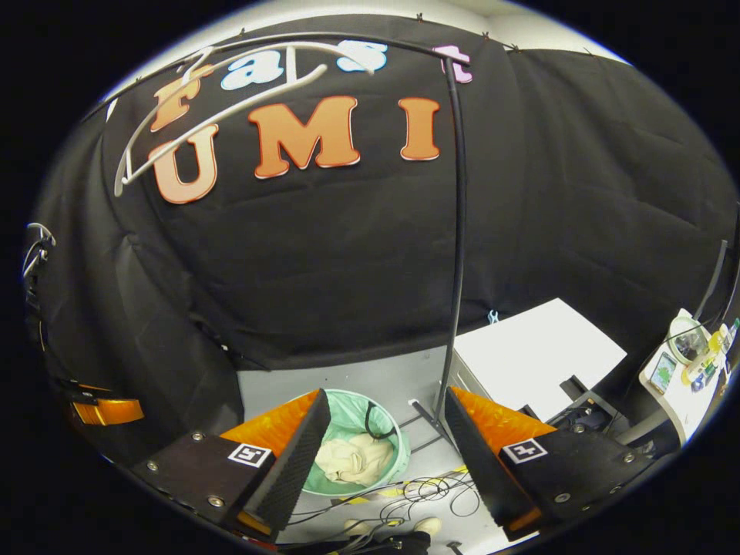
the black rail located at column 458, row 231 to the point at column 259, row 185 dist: 28.4 inches
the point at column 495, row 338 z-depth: 27.4 inches
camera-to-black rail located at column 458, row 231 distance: 18.5 inches
